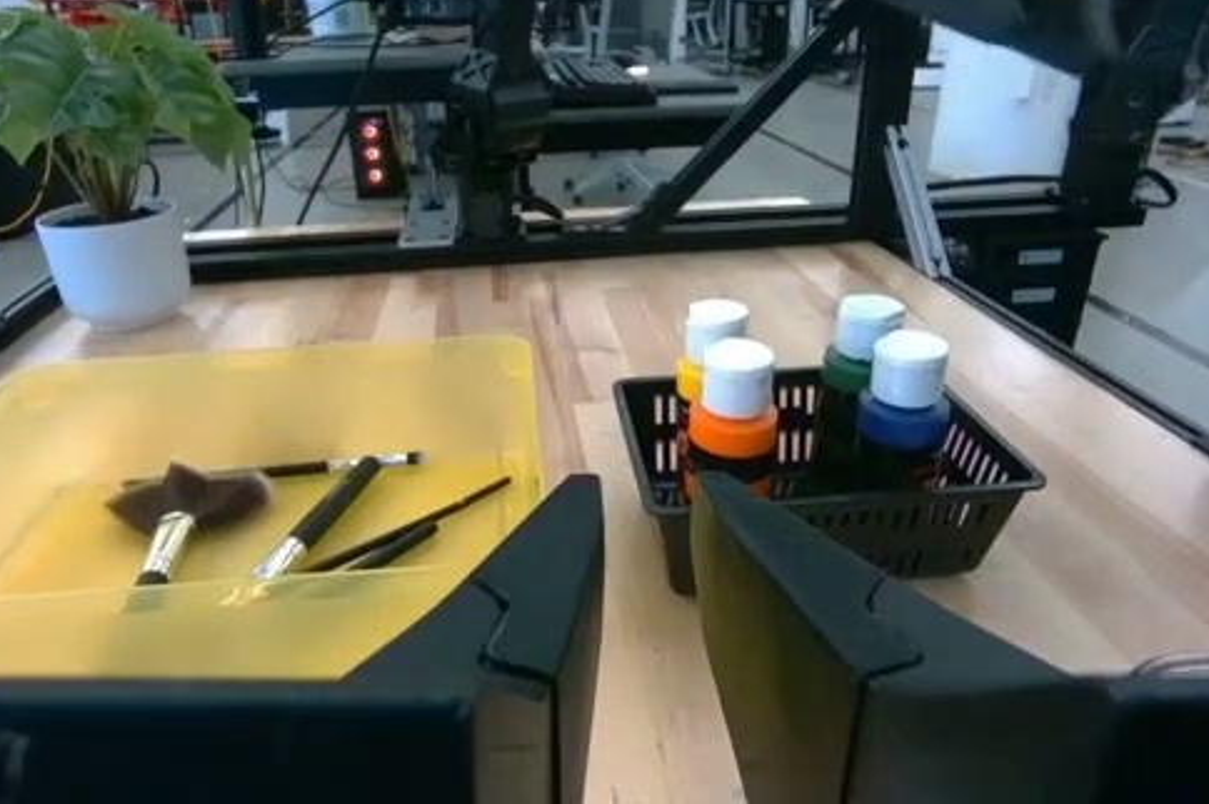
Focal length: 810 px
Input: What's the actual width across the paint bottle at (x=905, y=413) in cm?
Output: 3.3 centimetres.
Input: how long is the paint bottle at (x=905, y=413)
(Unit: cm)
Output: 6.2 centimetres.
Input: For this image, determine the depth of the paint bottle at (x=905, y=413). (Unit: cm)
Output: 30.7 centimetres.
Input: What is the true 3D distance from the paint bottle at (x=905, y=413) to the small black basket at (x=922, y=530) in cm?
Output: 4.9 centimetres.
